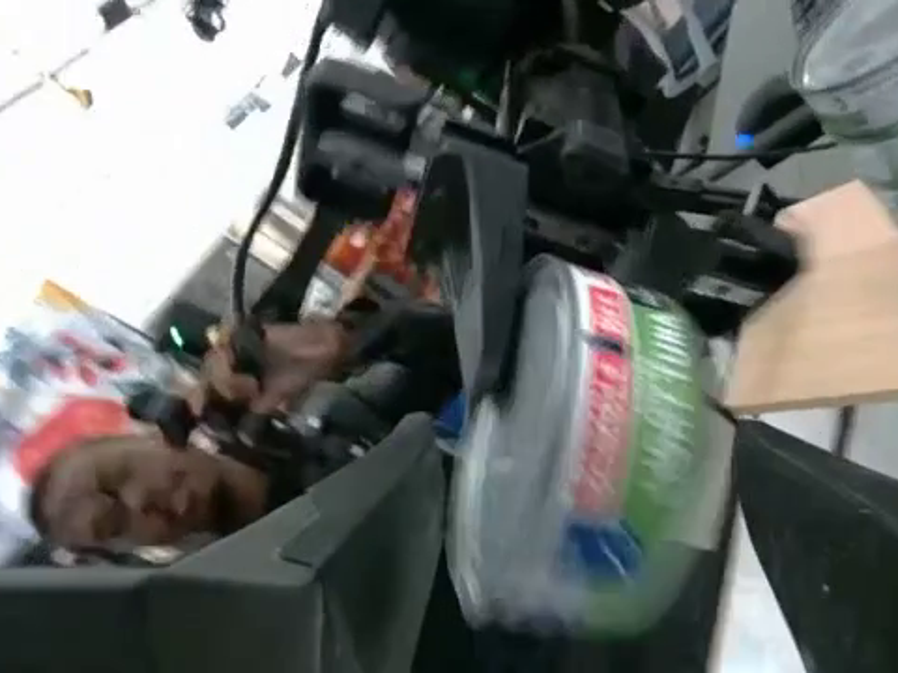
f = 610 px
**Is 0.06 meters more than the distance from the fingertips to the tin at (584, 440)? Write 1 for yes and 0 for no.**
1

